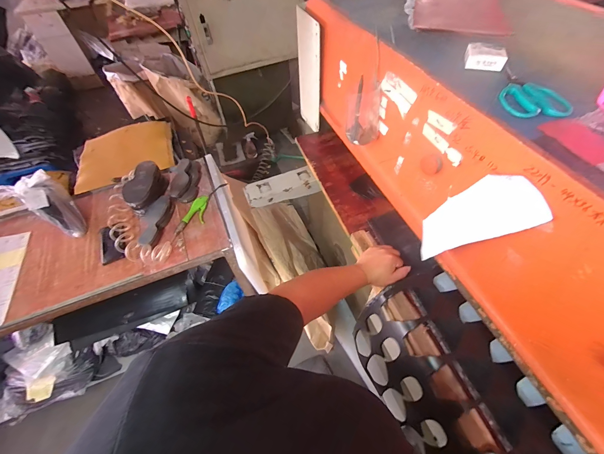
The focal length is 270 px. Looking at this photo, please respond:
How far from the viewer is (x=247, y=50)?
1.487m

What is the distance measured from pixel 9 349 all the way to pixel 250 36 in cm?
183.3

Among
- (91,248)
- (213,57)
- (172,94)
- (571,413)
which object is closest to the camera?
(571,413)

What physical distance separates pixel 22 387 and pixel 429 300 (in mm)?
1622

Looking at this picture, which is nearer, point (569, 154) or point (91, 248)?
point (569, 154)

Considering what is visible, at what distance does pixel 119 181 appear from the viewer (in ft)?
3.558

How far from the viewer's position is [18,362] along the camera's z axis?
44.09 inches

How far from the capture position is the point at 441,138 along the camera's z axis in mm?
450

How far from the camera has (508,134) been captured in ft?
1.145

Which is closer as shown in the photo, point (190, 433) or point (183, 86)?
point (190, 433)

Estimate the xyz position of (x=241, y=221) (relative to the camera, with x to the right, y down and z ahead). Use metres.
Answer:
(-0.261, -0.024, 1.165)

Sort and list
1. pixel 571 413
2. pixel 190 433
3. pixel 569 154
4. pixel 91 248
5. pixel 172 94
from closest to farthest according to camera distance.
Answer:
pixel 190 433 → pixel 569 154 → pixel 571 413 → pixel 91 248 → pixel 172 94

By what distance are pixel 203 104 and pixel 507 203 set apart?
7.434 feet

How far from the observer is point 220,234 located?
37.54 inches

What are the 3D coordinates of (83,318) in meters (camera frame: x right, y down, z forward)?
(-0.929, 0.389, 1.145)

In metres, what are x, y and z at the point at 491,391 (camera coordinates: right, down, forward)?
(0.324, 0.281, 0.462)

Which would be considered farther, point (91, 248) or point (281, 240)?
point (281, 240)

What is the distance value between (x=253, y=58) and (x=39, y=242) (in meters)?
1.342

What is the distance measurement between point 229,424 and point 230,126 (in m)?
2.103

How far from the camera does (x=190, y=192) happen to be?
1055 millimetres

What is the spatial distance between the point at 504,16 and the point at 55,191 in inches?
52.42

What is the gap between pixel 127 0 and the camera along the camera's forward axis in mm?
1951

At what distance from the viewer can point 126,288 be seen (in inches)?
33.46
